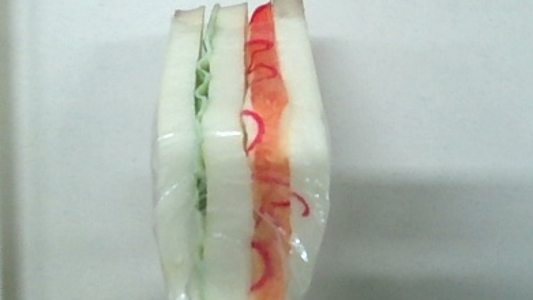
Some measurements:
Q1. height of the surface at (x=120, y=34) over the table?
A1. 0.0 centimeters.

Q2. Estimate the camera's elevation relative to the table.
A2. 25.1 centimeters.

